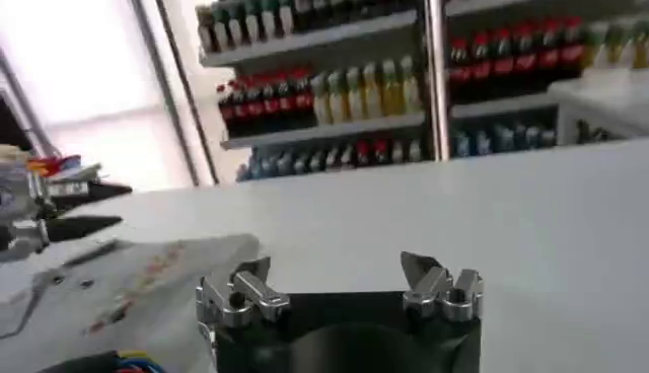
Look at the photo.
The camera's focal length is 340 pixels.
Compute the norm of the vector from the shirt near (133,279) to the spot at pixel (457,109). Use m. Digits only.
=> 1.16
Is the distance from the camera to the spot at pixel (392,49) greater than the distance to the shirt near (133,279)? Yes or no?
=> yes
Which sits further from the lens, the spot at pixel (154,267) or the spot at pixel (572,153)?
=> spot at pixel (572,153)
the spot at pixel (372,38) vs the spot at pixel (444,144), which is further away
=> spot at pixel (372,38)
